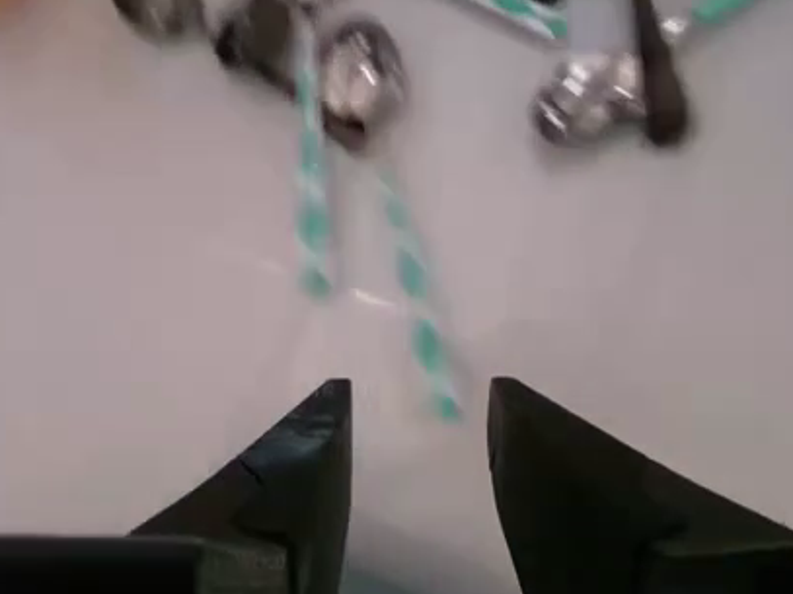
Report fingertip-to-black spoon at 667,121 range. 230 millimeters
